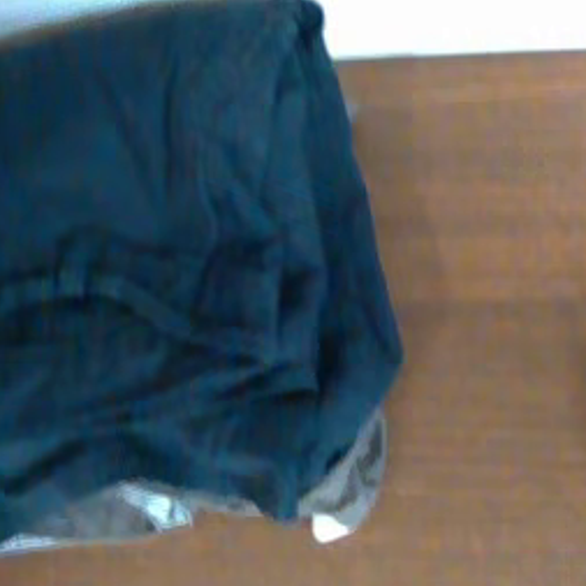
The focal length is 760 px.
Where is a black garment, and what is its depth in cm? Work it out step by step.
Location: (93, 299)
Edge pixels: (54, 39), (119, 481)
Span in pixels = √((119 − 54)² + (481 − 39)²) = 447 px
Physical span ≈ 21.4 cm
Depth = focal length × physical span / span in pixels = 760 × 21.4 / 447 = 36.4 cm
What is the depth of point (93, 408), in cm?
32.8
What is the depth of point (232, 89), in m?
0.338
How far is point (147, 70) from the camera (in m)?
0.347
